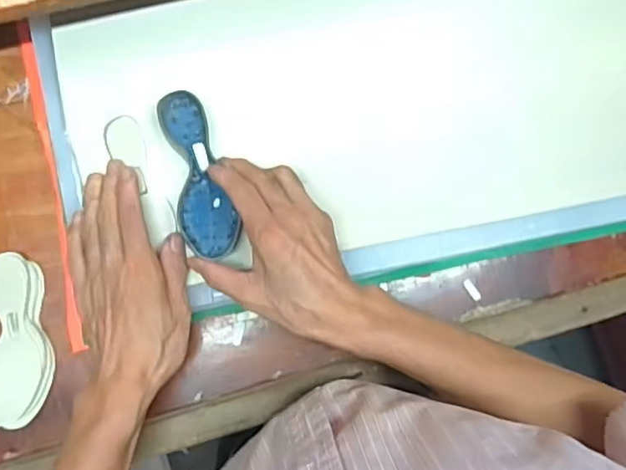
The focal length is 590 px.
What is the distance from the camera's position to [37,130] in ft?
1.720

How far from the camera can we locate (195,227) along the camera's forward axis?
1.550 feet

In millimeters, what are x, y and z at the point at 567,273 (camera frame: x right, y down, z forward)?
(252, 38, 574)

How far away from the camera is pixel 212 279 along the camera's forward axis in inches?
17.78

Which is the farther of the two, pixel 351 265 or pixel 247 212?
pixel 351 265

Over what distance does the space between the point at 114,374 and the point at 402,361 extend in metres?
0.214

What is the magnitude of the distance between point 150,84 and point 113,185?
0.511 ft

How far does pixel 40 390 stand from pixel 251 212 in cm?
25.7

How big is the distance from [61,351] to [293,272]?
245mm

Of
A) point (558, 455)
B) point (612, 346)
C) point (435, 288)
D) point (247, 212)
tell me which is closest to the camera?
point (558, 455)

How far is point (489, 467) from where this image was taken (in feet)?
0.983

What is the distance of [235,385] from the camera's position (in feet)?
1.742

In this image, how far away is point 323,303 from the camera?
1.390ft

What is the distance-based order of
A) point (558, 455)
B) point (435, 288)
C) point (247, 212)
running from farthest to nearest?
point (435, 288)
point (247, 212)
point (558, 455)

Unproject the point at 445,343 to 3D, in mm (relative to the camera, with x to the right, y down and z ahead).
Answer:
(95, 78, 418)

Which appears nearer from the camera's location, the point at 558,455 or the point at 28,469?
the point at 558,455

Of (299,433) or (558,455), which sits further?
(299,433)

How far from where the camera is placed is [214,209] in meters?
0.477

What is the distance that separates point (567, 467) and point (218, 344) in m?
0.332

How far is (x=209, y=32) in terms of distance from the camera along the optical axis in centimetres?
60.2

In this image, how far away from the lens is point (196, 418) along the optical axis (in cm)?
51.9

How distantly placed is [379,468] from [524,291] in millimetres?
309

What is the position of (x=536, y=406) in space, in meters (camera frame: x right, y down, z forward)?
(0.154, 0.117, 0.398)
